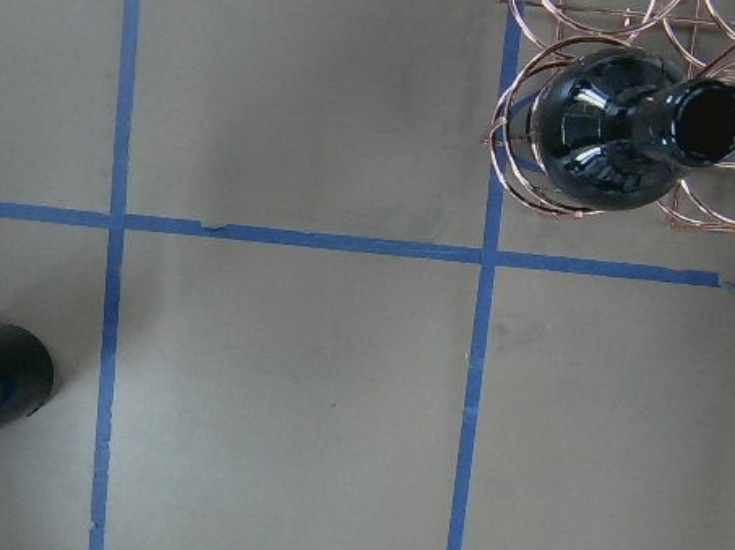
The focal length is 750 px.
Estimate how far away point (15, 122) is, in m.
0.484
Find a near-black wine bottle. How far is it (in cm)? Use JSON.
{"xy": [620, 122], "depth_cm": 28.9}
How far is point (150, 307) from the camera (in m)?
0.499
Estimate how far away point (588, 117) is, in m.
0.312
